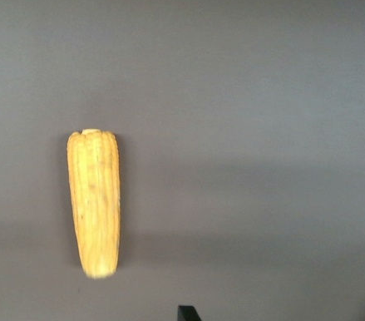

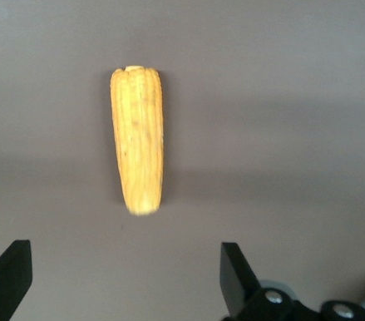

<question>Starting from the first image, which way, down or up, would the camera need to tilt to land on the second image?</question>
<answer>down</answer>
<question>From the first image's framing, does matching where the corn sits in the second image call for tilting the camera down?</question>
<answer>yes</answer>
